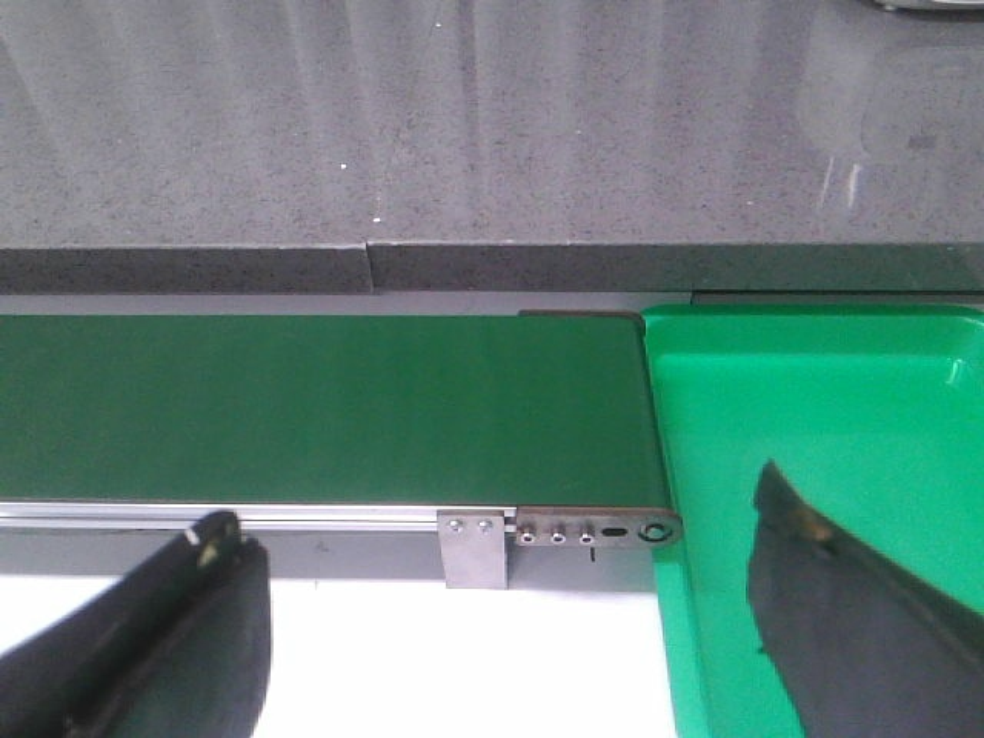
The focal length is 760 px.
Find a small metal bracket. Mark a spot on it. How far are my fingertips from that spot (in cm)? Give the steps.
Where the fingertips would meet: pixel (506, 559), depth ≈ 11.7 cm
Small metal bracket: pixel (469, 534), depth ≈ 38.3 cm
Forward = object depth − fingertip depth = 38.3 − 11.7 = 26.6 cm
Right of the fingertips ≈ -1.2 cm
Down from the fingertips ≈ 6.1 cm
Distance = √(forward² + right² + down²) = √(26.6² + (-1.2)² + 6.1²) = 27.3 cm
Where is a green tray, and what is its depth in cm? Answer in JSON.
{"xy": [863, 398], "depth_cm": 51.4}
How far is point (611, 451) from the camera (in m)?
0.40
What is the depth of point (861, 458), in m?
0.48
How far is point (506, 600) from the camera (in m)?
0.41
